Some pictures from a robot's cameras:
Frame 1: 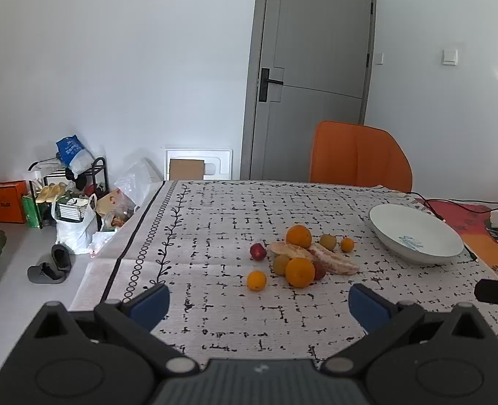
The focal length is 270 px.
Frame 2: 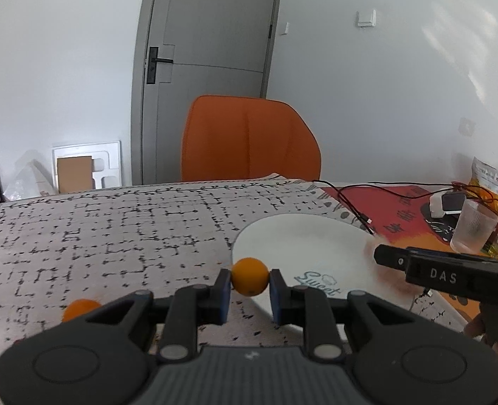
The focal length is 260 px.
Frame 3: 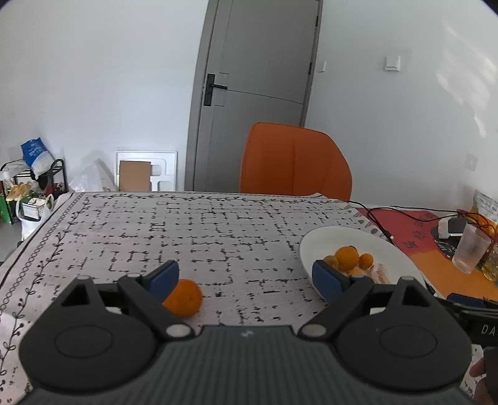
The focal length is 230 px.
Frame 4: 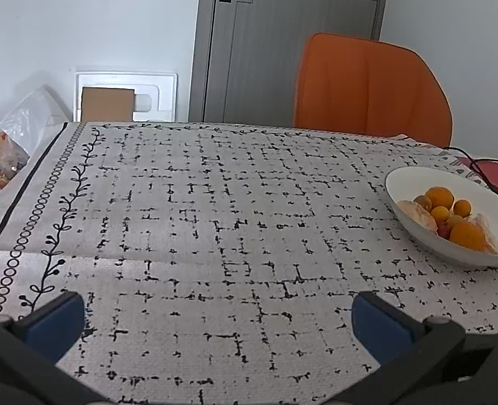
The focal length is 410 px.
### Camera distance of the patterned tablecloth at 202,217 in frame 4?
413 mm or so.

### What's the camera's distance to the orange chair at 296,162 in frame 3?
About 858 mm from the camera.

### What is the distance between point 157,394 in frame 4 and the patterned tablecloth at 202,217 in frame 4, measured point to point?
About 210 mm apart.

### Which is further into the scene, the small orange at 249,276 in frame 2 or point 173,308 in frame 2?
The small orange at 249,276 in frame 2 is the farther one.

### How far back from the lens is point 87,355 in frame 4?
246 mm or so.

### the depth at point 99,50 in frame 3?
About 1108 mm.

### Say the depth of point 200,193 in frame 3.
It's about 515 mm away.

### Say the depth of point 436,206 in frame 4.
Its depth is about 467 mm.

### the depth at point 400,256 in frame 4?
That's 408 mm.

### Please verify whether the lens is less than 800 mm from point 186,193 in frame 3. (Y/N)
Y.

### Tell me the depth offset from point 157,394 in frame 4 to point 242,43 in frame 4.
1536 mm behind.

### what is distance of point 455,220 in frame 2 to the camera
Approximately 533 mm.

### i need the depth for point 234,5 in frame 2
1354 mm, roughly.

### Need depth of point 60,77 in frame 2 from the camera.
1132 mm or so.

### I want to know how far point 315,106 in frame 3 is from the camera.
Roughly 1589 mm from the viewpoint.

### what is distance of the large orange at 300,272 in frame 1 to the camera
Around 332 mm.

